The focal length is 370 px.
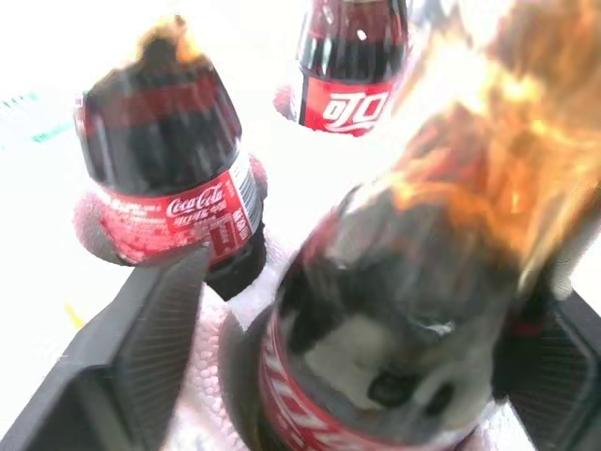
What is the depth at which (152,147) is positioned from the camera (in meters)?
0.104

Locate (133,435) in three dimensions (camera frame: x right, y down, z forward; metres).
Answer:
(-0.028, 0.036, 0.063)

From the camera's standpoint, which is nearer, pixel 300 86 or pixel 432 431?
pixel 432 431

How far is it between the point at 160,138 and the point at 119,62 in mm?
21

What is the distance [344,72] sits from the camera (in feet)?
0.516

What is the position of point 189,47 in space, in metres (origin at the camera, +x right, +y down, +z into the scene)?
(-0.031, -0.051, 0.104)

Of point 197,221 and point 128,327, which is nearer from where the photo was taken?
point 128,327

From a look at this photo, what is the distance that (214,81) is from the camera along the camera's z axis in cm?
11.2

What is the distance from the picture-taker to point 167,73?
0.099 meters

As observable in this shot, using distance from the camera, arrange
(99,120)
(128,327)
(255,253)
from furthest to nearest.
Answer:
(255,253)
(99,120)
(128,327)

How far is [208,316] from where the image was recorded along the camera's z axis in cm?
9.1

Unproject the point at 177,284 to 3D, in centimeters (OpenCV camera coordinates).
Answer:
(-2.6, 1.2, 7.9)

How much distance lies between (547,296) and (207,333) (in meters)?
0.071

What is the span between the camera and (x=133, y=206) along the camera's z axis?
113mm

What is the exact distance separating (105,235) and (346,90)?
112mm

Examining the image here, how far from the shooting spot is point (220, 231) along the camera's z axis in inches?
4.91

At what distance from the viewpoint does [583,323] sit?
6.2 centimetres

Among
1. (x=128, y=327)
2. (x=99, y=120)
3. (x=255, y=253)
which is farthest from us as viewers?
(x=255, y=253)

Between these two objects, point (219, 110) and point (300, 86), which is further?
point (300, 86)

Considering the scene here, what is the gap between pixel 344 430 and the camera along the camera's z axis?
68 millimetres
